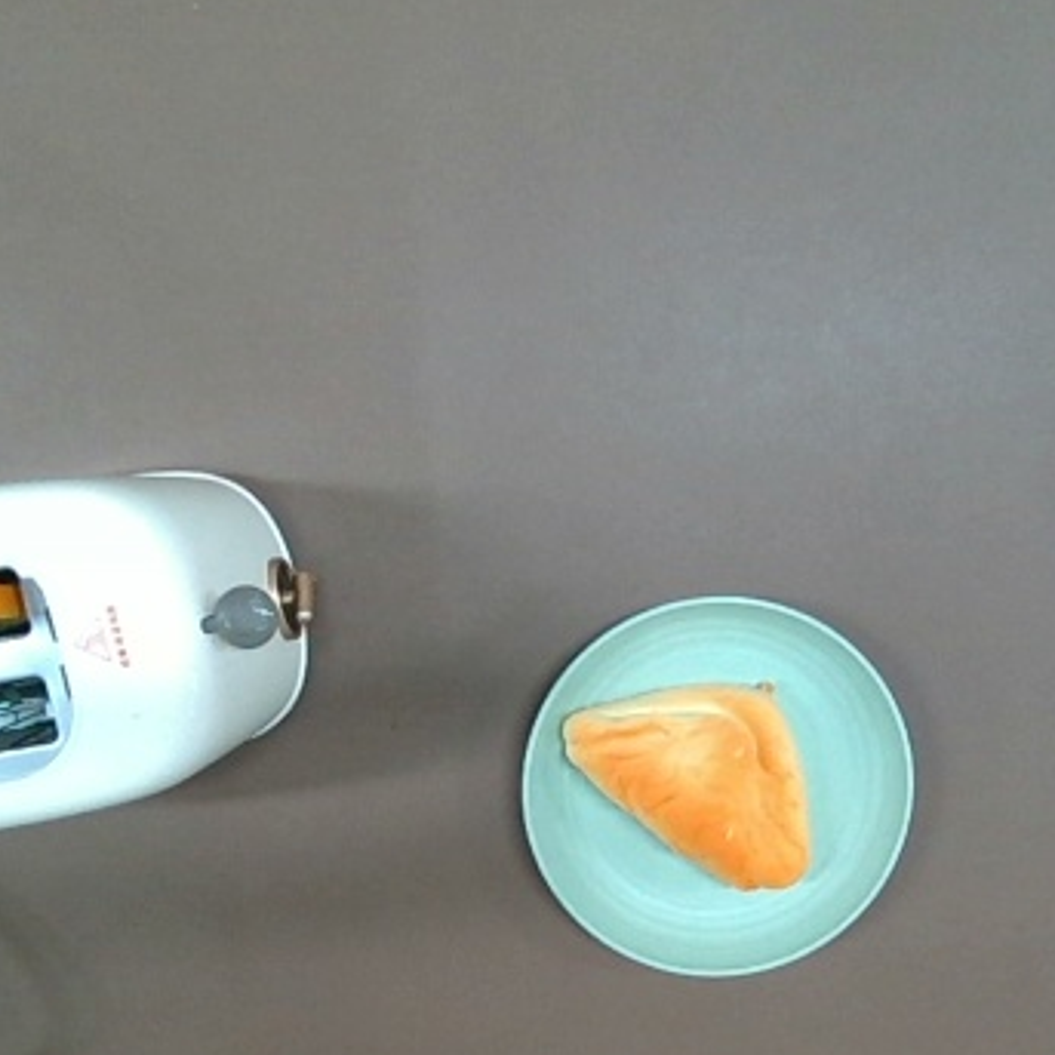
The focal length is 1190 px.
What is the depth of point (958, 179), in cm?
58.1
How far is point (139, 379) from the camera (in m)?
0.581
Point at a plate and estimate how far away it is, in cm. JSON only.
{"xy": [641, 899], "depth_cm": 62.8}
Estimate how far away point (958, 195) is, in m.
0.582
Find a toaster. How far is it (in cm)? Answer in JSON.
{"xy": [155, 656], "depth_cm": 44.4}
